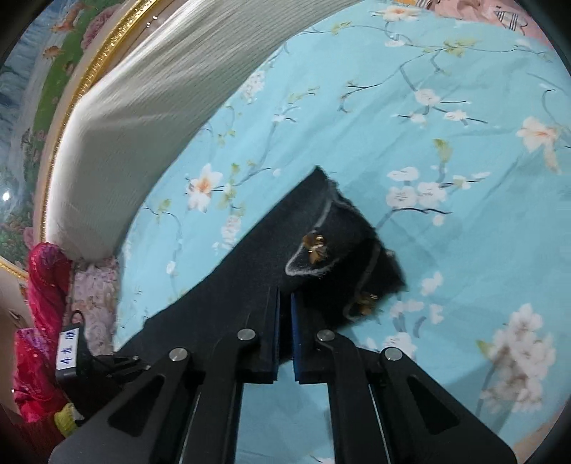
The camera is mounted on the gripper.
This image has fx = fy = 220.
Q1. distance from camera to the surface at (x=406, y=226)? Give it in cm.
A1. I'd estimate 14.3 centimetres.

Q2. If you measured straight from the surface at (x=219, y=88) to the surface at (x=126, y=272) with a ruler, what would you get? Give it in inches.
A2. That's roughly 21.6 inches.

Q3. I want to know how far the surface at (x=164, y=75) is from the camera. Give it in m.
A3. Its depth is about 0.323 metres.

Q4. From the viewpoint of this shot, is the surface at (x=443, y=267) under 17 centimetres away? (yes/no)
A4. yes

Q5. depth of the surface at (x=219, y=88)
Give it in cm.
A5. Somewhere near 38.7 centimetres.

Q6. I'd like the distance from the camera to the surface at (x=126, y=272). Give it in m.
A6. I'd say 0.514 metres.

